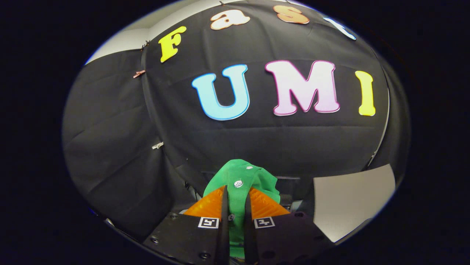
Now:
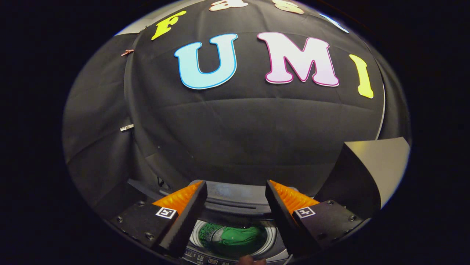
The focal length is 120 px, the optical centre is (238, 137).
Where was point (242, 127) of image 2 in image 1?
[256, 148]
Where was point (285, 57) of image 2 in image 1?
[290, 90]
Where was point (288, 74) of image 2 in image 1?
[293, 106]
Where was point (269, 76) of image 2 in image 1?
[276, 109]
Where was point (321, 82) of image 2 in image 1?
[322, 110]
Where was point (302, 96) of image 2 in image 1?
[304, 124]
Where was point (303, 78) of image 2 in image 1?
[306, 109]
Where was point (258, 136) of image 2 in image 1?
[269, 155]
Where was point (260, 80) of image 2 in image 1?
[269, 112]
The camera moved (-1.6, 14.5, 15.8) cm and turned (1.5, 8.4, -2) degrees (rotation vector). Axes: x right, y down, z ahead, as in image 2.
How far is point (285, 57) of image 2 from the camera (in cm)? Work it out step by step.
In image 1: (290, 90)
Lens distortion: too large to triangulate
Depth ≈ 36.1 cm
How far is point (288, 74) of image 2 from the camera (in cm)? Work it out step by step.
In image 1: (293, 106)
Lens distortion: too large to triangulate
Depth ≈ 39.3 cm
